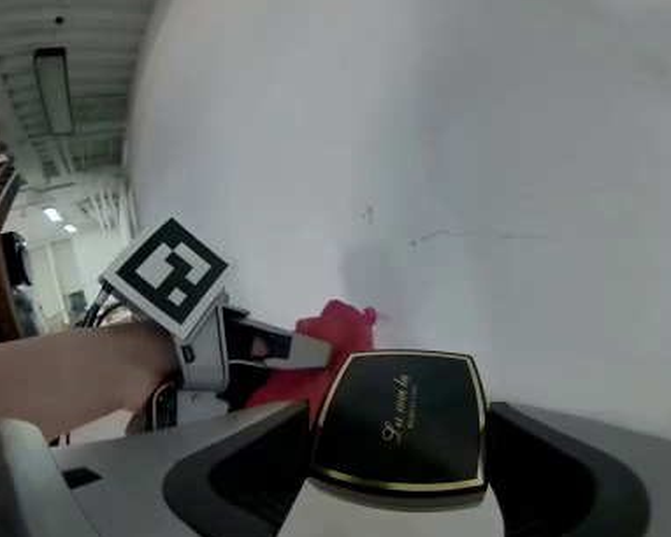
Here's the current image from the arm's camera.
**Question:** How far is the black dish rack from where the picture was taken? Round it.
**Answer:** not found

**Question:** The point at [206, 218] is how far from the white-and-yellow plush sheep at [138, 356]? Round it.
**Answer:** not in this picture

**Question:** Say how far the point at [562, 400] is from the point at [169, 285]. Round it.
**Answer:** about 0.35 meters

